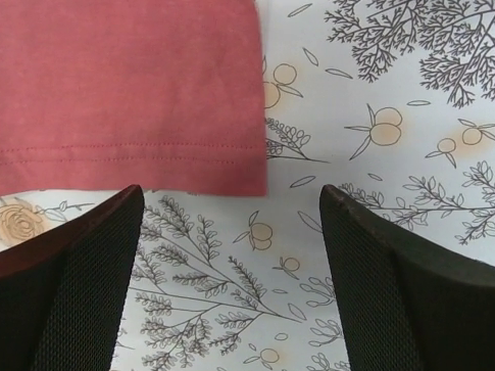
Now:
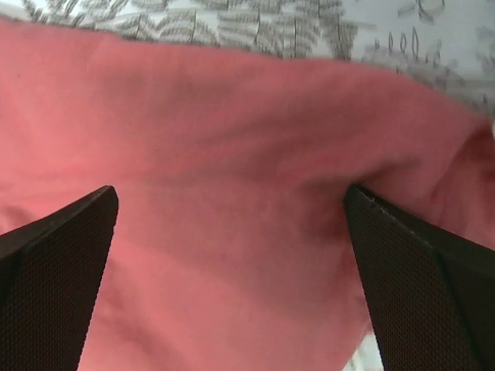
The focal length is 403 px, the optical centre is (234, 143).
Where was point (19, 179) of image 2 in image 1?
out of view
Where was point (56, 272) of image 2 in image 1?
on the gripper
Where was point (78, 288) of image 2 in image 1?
on the gripper
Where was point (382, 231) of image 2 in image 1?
on the gripper
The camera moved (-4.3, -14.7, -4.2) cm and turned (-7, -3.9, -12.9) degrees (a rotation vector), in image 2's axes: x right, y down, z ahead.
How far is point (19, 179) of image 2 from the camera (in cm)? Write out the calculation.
Same point in image 1: out of view, so can't triangulate
Estimated depth ~ 20.7 cm
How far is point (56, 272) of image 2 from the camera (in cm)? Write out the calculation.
Same point in image 1: it moves with the camera, so can't triangulate
Estimated depth ~ 9.9 cm
